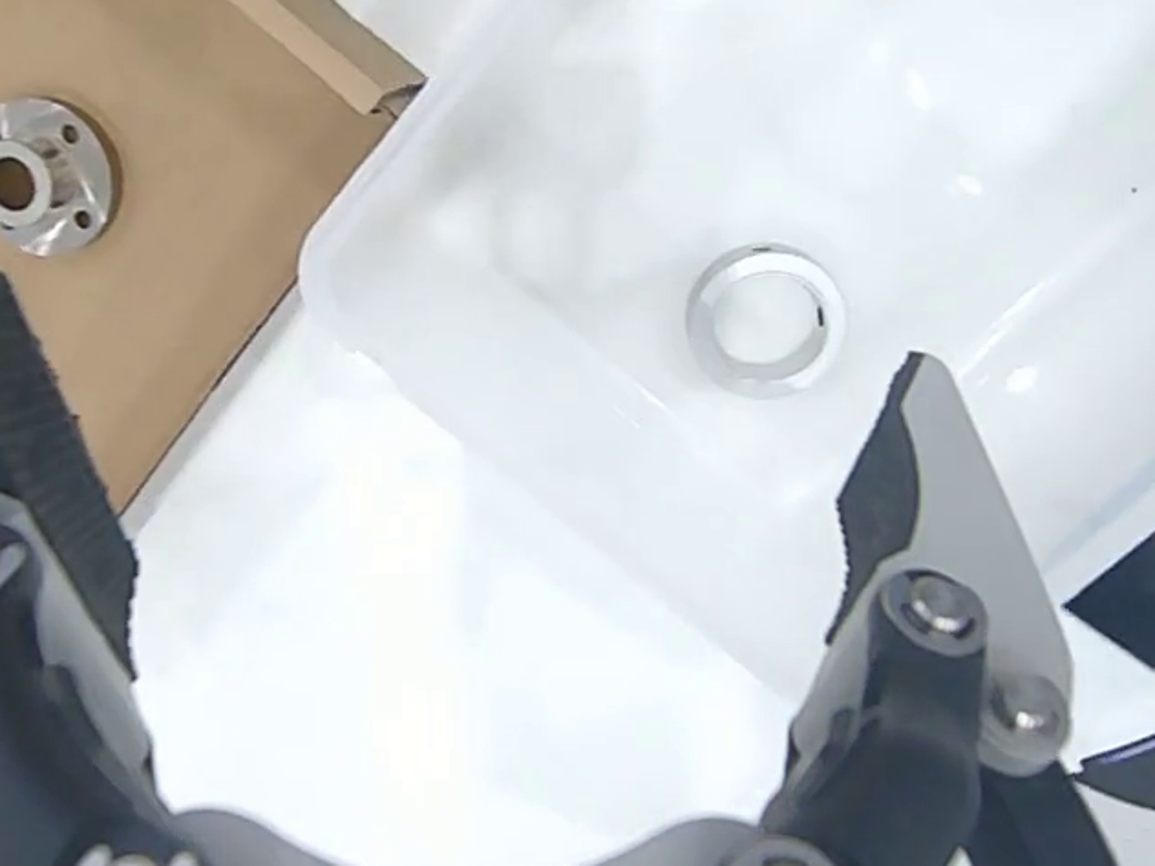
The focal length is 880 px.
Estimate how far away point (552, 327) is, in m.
0.300
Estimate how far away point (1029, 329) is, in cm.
28.0
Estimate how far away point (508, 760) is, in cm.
36.0
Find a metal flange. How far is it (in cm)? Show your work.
Pixel: (35, 185)
Edges: (43, 97), (43, 256)
Apparent size = 256 - 97 = 159 px
Physical size ~ 5.5 cm
Distance from the camera = focal length * physical size / apparent size = 880 * 5.5 / 159 = 30.4 cm
